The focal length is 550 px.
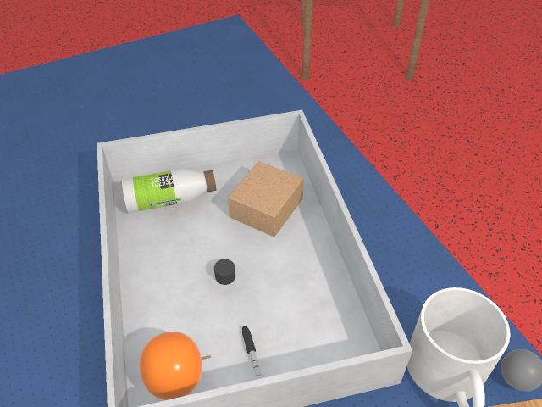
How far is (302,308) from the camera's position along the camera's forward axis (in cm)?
66.5

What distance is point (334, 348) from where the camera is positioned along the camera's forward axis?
629 millimetres

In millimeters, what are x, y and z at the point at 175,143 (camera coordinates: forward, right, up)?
(791, -138, 87)

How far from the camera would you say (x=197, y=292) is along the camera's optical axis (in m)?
0.681

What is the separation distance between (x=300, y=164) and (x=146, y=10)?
1.842 metres

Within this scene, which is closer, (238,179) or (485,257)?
(238,179)

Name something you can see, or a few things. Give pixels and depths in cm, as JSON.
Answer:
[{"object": "cap", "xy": [224, 271], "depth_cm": 67.9}, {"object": "box", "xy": [266, 198], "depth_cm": 73.1}, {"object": "bottle", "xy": [166, 188], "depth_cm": 74.7}, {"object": "plug", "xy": [251, 349], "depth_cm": 61.8}]

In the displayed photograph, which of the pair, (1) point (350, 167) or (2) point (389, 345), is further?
(1) point (350, 167)

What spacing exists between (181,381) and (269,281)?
18.7 centimetres

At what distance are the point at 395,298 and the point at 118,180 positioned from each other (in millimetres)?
433

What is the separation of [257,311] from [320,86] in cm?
146.3

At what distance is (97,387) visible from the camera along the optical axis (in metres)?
0.601

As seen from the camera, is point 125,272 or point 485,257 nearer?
point 125,272

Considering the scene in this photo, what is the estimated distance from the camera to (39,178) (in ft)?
2.708

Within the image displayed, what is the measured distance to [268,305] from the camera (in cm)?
66.8

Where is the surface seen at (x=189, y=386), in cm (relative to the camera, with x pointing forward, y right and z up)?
(55.7, -8.3, -18.6)

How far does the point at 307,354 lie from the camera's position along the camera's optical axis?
0.624 meters

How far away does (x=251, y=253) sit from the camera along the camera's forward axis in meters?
0.723
